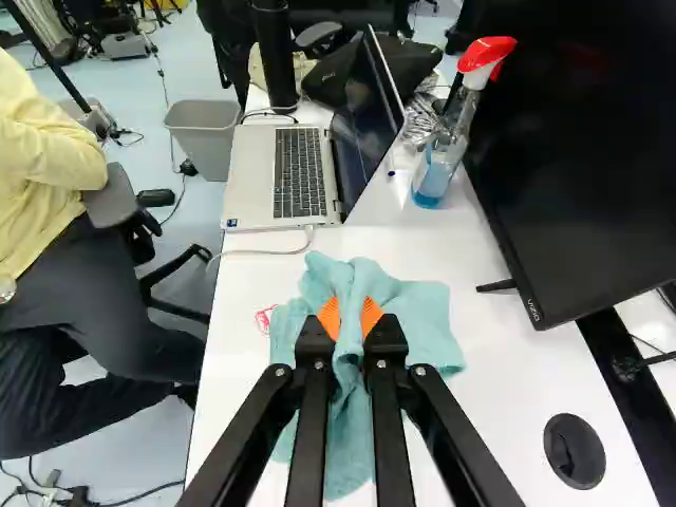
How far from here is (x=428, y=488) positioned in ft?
0.993

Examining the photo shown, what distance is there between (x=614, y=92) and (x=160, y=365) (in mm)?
915

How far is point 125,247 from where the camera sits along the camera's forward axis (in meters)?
0.673

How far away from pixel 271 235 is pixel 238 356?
218 mm

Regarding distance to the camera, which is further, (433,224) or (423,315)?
(433,224)

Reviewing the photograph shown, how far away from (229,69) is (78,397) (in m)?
1.402

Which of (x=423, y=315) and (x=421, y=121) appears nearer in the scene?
(x=423, y=315)

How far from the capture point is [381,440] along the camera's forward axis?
0.305 ft

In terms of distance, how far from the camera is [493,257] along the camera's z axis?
18.94 inches

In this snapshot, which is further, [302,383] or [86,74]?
[86,74]

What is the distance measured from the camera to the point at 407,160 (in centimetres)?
60.2

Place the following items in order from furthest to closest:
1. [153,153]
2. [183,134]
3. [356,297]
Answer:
[153,153] > [183,134] > [356,297]

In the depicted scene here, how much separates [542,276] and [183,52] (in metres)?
3.430

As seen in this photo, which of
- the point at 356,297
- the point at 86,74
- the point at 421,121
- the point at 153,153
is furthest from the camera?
the point at 86,74

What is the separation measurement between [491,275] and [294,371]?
44.1cm

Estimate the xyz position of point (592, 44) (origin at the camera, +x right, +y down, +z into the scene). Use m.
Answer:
(0.271, -0.242, 0.265)

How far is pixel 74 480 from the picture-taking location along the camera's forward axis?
847mm

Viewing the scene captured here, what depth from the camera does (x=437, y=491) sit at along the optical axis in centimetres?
30.2

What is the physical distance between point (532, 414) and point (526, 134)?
1.329ft

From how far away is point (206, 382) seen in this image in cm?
34.5

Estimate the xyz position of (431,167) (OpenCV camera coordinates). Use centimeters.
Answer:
(15.1, -17.3, 45.6)

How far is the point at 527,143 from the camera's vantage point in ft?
1.211

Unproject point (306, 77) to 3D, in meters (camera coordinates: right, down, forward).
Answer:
(-0.110, -0.501, 0.677)
